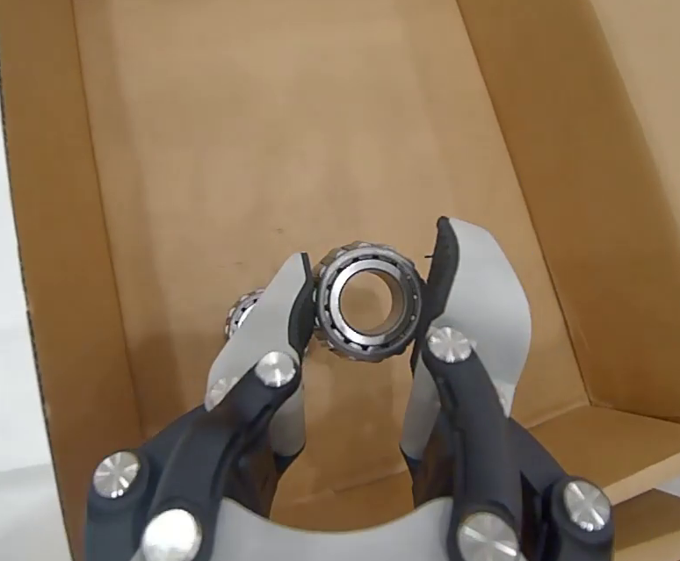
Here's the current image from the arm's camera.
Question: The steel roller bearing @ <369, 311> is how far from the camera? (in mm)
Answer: 192 mm

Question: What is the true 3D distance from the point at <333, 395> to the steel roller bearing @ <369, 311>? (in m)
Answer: 0.040 m

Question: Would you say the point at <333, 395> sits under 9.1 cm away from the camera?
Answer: no

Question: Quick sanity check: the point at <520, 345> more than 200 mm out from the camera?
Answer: no

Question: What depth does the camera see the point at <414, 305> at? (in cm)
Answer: 11.9 cm

